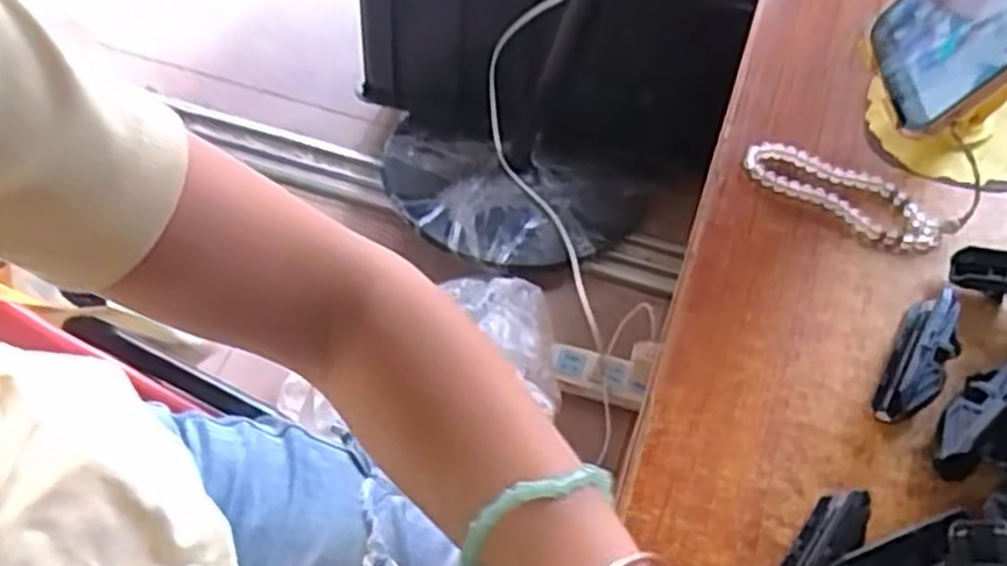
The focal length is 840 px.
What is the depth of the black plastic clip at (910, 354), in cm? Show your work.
Endpoints: (949, 285), (897, 423)
Real size ≈ 6.7 cm
Apparent size = √((949 − 897)² + (423 − 285)²) = 147 px
Distance = focal length × real size / apparent size = 840 × 6.7 / 147 = 38.3 cm
